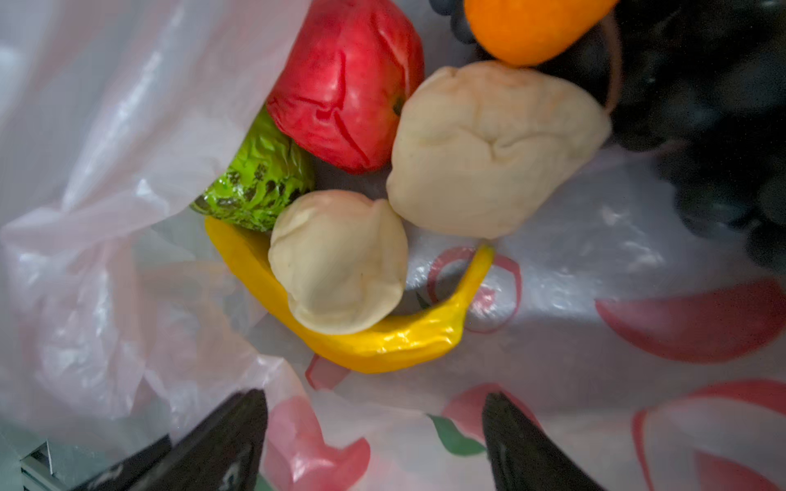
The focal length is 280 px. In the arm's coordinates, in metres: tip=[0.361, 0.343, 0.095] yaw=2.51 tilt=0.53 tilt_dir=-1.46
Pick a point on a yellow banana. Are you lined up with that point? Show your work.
Yellow banana: at (402, 341)
Going straight down, the gripper lands at: (411, 339)
Error right in the image ≈ -0.005 m
Error up in the image ≈ -0.001 m
Image right, in the arm's axes = (cos(yaw), sin(yaw)) = (cos(2.51), sin(2.51)) = (-0.807, 0.590)
Image up, in the arm's axes = (-sin(yaw), cos(yaw)) = (-0.590, -0.807)
Move = error right × image right + error up × image up = -0.005 × (-0.807, 0.590) + (-0.001) × (-0.590, -0.807) = (0.005, -0.002) m
New position = tip + move = (0.361, 0.343) + (0.005, -0.002) = (0.366, 0.341) m
Length of the move = √(0.005² + (-0.002)²) = 0.005 m
Lined up (within 0.02 m)? 0.005 < 0.02, so yes
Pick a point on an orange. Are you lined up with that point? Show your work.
Orange: at (525, 31)
Going straight down, the gripper lands at: (411, 339)
Error right in the image ≈ 0.045 m
Error up in the image ≈ 0.112 m
Image right, in the arm's axes = (cos(yaw), sin(yaw)) = (cos(2.51), sin(2.51)) = (-0.807, 0.590)
Image up, in the arm's axes = (-sin(yaw), cos(yaw)) = (-0.590, -0.807)
Move = error right × image right + error up × image up = 0.045 × (-0.807, 0.590) + 0.112 × (-0.590, -0.807) = (-0.102, -0.064) m
New position = tip + move = (0.361, 0.343) + (-0.102, -0.064) = (0.259, 0.279) m
Length of the move = √((-0.102)² + (-0.064)²) = 0.120 m
Lined up (within 0.02 m)? 0.120 ≥ 0.02, so no
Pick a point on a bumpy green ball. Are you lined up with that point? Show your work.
Bumpy green ball: at (268, 176)
Going straight down, the gripper lands at: (411, 339)
Error right in the image ≈ -0.066 m
Error up in the image ≈ 0.080 m
Image right, in the arm's axes = (cos(yaw), sin(yaw)) = (cos(2.51), sin(2.51)) = (-0.807, 0.590)
Image up, in the arm's axes = (-sin(yaw), cos(yaw)) = (-0.590, -0.807)
Move = error right × image right + error up × image up = -0.066 × (-0.807, 0.590) + 0.080 × (-0.590, -0.807) = (0.006, -0.104) m
New position = tip + move = (0.361, 0.343) + (0.006, -0.104) = (0.367, 0.239) m
Length of the move = √(0.006² + (-0.104)²) = 0.104 m
Lined up (within 0.02 m)? 0.104 ≥ 0.02, so no
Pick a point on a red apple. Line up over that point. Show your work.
Red apple: at (350, 77)
Going straight down, the gripper lands at: (411, 339)
Error right in the image ≈ -0.014 m
Error up in the image ≈ 0.109 m
Image right, in the arm's axes = (cos(yaw), sin(yaw)) = (cos(2.51), sin(2.51)) = (-0.807, 0.590)
Image up, in the arm's axes = (-sin(yaw), cos(yaw)) = (-0.590, -0.807)
Move = error right × image right + error up × image up = -0.014 × (-0.807, 0.590) + 0.109 × (-0.590, -0.807) = (-0.053, -0.096) m
New position = tip + move = (0.361, 0.343) + (-0.053, -0.096) = (0.308, 0.247) m
Length of the move = √((-0.053)² + (-0.096)²) = 0.110 m
Lined up to begin with (within 0.02 m)? 0.110 ≥ 0.02, so no
